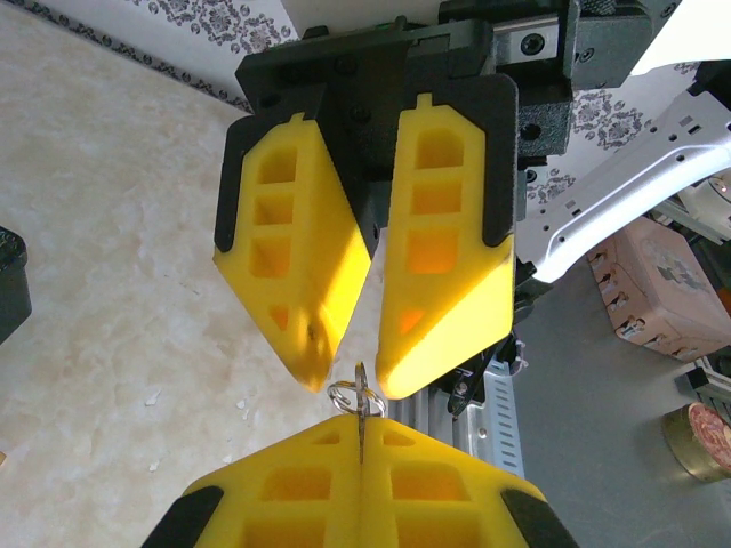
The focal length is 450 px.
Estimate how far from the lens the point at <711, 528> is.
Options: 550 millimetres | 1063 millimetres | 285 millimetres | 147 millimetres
550 millimetres
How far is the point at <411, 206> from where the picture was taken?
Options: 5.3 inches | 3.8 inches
3.8 inches
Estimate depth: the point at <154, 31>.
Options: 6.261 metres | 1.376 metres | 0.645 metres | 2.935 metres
0.645 metres
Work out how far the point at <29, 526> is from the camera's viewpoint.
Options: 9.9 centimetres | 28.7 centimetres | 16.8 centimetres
28.7 centimetres
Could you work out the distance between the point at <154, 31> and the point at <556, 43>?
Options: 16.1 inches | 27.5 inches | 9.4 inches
27.5 inches
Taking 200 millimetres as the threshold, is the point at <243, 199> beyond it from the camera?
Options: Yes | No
No
